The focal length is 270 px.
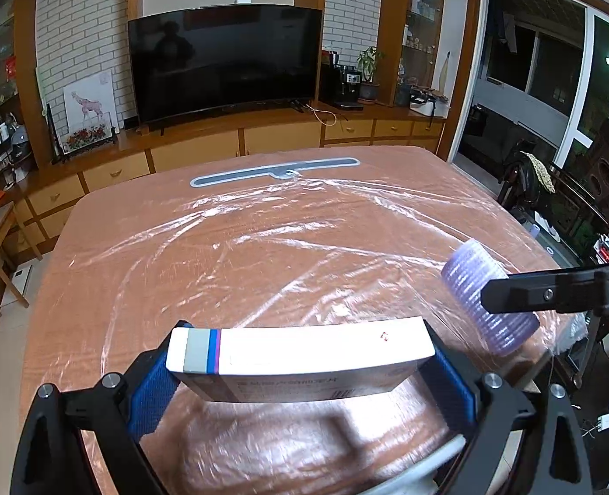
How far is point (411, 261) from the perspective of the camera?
0.847ft

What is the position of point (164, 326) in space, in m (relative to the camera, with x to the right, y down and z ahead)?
(-0.111, 0.062, 0.187)

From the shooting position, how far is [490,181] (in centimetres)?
230.1

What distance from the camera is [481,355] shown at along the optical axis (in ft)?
0.59

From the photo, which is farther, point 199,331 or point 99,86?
point 99,86

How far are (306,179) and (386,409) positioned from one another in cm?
29.7

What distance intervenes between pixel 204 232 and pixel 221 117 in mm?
1556

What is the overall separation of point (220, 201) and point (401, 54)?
2.34m

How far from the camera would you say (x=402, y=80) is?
2.05 metres

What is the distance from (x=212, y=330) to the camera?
0.08 meters

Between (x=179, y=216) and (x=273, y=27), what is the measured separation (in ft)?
5.30

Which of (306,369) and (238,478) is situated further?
(238,478)

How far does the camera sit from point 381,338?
0.09 m

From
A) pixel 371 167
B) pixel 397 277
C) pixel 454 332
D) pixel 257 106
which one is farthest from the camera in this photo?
pixel 257 106

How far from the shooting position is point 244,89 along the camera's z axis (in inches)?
57.44

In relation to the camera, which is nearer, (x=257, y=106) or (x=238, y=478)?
(x=238, y=478)

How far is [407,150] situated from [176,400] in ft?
1.78

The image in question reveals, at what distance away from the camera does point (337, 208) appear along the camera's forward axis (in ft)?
1.03

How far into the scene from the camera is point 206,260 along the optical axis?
0.24 meters

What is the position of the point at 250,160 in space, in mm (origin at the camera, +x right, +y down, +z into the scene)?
(-84, -136, 400)

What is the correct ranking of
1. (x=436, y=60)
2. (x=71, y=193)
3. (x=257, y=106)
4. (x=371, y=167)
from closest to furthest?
(x=371, y=167)
(x=71, y=193)
(x=257, y=106)
(x=436, y=60)

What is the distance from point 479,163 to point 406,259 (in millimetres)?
3015

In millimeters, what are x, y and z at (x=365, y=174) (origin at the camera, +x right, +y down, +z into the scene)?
(91, -108, 386)
